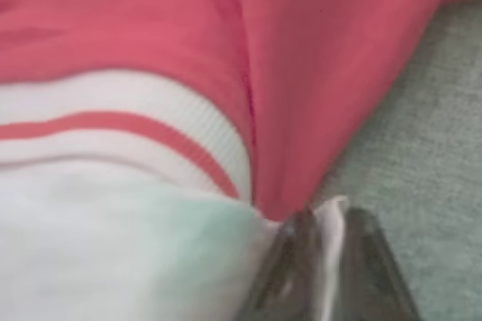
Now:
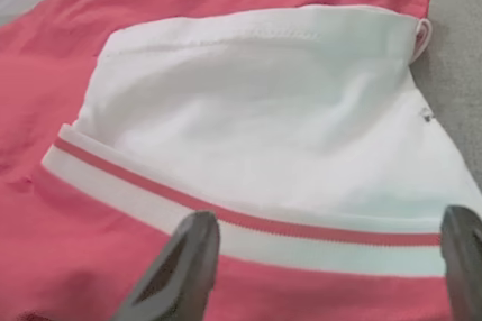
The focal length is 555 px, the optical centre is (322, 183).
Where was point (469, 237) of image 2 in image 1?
on the gripper
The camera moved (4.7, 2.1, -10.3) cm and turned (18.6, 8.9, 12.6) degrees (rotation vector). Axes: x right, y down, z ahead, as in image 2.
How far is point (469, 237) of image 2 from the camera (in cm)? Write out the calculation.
Same point in image 1: it moves with the camera, so can't triangulate
Estimated depth ≈ 9.7 cm
